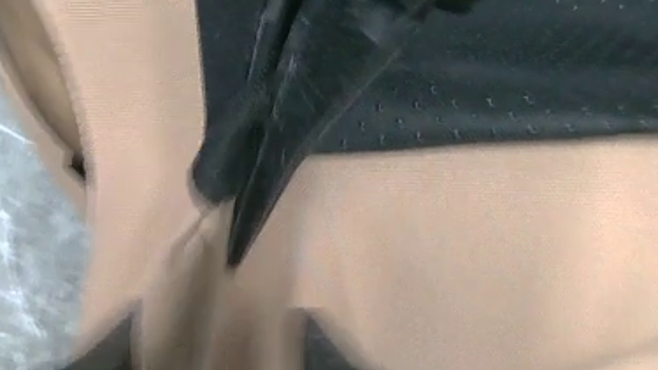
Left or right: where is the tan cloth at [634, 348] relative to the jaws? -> For the tan cloth at [634, 348], it's right.
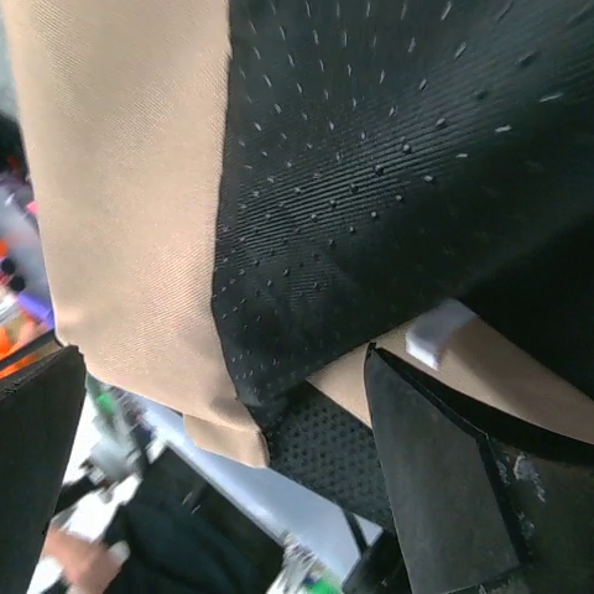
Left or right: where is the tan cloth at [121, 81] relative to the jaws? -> For the tan cloth at [121, 81], it's left.
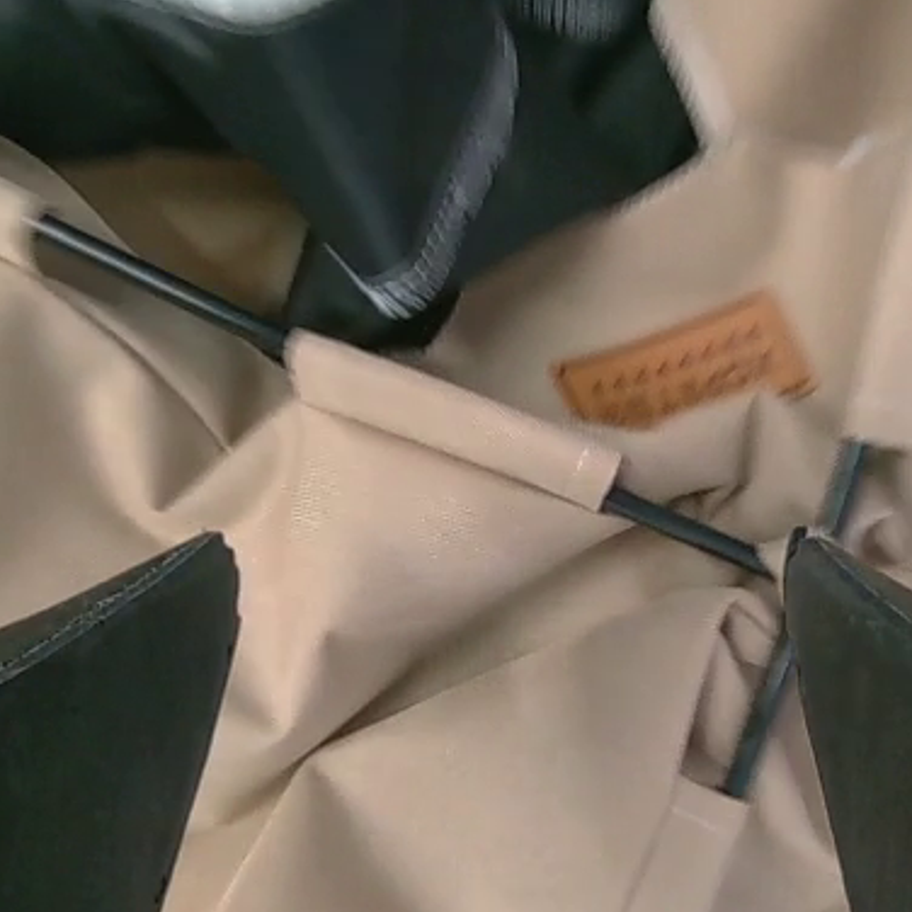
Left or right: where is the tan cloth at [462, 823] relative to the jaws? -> For the tan cloth at [462, 823], it's left.
